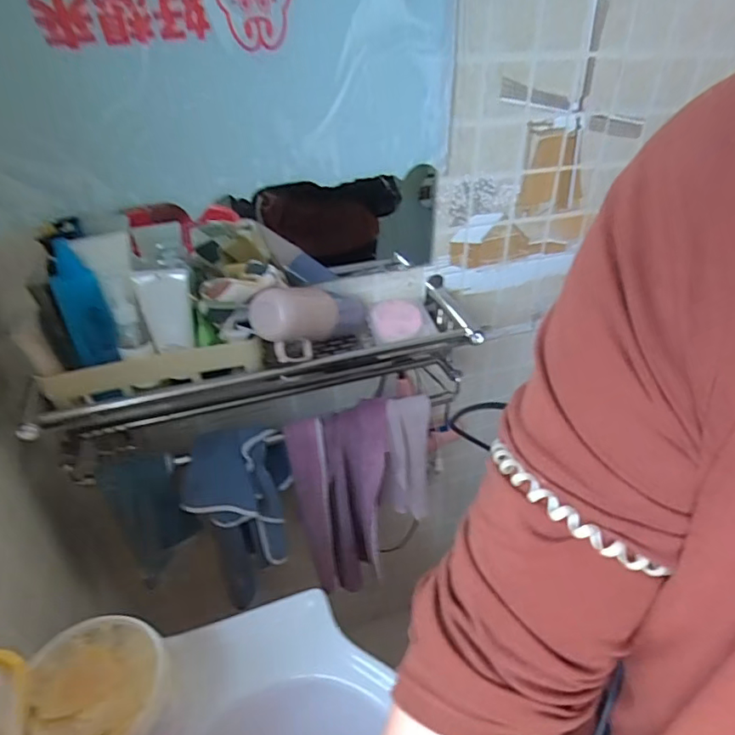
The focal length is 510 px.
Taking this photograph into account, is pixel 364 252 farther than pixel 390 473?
Yes

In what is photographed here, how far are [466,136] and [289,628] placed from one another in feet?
2.203

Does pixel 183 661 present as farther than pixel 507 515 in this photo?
Yes

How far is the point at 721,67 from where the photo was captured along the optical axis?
74.0cm

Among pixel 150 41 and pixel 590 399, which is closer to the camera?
pixel 590 399

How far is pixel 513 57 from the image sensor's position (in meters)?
0.654

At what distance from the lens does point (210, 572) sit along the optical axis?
3.404 ft

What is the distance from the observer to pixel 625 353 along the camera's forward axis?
0.185m

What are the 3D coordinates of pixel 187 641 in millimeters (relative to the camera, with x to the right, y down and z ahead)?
(-204, 312, 591)

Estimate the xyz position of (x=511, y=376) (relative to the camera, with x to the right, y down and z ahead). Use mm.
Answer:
(286, 19, 990)

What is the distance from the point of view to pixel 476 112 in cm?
67.5

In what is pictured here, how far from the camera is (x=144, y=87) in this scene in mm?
577

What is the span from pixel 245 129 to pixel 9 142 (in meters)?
0.240

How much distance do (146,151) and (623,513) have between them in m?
0.614

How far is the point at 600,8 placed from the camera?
652 mm

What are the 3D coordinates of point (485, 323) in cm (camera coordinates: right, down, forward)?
(21.0, -7.8, 89.3)

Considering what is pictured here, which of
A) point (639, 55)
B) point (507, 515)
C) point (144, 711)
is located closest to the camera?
point (507, 515)

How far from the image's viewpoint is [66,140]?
571 millimetres

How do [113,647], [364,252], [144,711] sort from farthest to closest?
[364,252] > [113,647] > [144,711]

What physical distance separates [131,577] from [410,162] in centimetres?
85.9

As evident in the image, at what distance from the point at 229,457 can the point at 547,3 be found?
716mm

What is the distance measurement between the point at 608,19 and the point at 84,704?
3.187 ft

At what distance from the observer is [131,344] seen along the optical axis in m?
0.624
